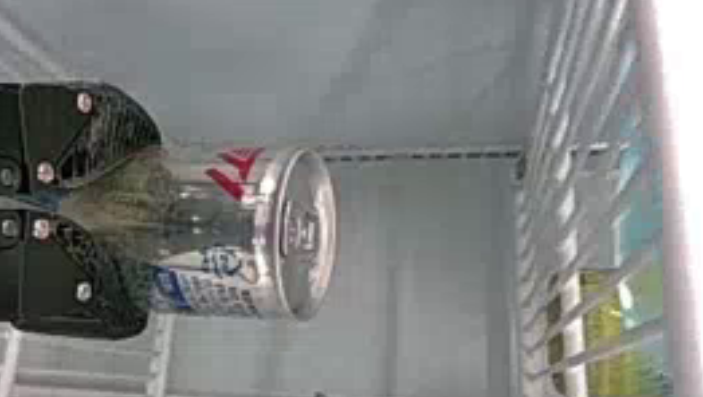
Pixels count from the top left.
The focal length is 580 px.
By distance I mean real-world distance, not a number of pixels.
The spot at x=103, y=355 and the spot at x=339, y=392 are 19.1 cm apart.
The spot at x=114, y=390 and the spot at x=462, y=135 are 33.1 cm apart.
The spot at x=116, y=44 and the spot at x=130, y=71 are 3.0 cm apart.
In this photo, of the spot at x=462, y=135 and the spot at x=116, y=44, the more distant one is the spot at x=462, y=135.
